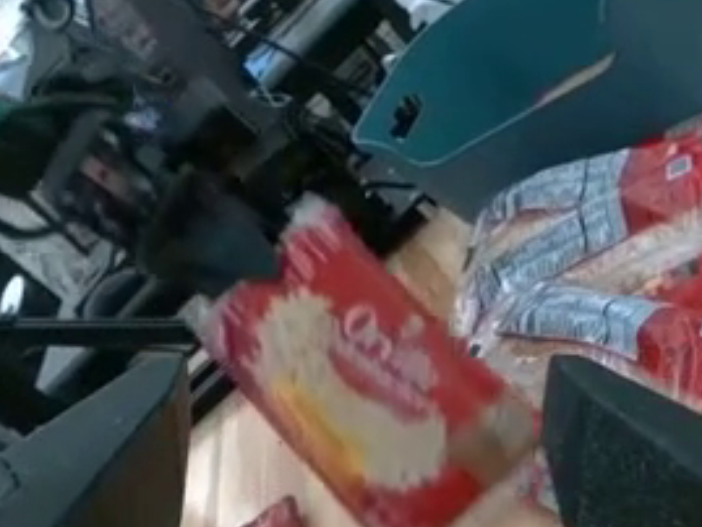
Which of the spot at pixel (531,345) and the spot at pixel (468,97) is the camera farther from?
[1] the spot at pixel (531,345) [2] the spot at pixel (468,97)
[2] the spot at pixel (468,97)
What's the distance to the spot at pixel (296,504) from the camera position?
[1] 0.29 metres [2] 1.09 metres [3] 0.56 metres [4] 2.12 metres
[3] 0.56 metres
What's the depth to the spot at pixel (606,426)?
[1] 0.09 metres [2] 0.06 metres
[1] 0.09 metres
